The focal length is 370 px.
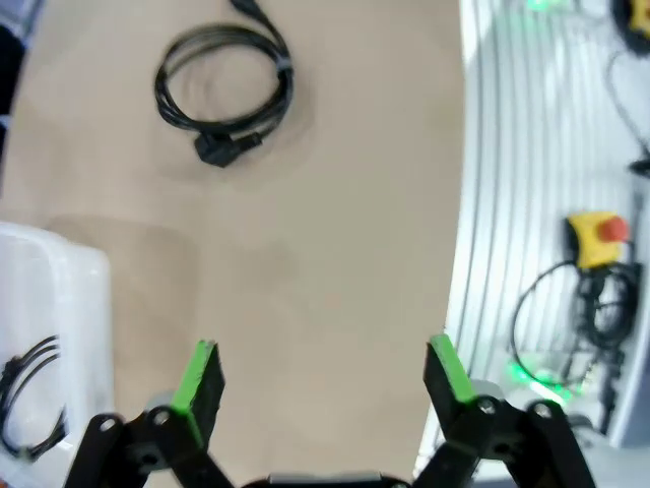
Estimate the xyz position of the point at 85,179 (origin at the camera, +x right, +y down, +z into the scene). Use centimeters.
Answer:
(-28.3, -8.5, 36.8)

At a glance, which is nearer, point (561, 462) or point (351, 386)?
point (561, 462)

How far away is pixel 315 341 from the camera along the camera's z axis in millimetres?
374

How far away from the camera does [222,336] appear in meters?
0.38

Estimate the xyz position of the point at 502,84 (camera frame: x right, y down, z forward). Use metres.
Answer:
(0.284, -0.263, 0.495)

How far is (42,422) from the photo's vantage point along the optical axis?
376 mm

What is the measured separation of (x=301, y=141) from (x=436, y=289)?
20.5 centimetres

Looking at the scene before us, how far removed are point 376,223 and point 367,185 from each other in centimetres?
3.9

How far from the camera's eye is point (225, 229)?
1.209ft

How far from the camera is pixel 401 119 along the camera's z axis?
0.36 m

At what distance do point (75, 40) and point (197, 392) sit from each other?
1.665ft

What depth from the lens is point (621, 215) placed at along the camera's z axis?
502 millimetres

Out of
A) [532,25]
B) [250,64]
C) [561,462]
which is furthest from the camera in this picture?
[532,25]

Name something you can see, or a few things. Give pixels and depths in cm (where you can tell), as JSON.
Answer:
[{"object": "yellow emergency stop box", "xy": [594, 234], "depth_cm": 44.2}, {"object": "power cord", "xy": [223, 85]}, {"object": "clear plastic bin", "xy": [61, 305]}]

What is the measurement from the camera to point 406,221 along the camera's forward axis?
365 millimetres

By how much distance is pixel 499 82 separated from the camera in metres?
0.49

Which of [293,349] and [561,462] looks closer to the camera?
[561,462]

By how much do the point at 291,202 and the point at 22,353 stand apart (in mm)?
428
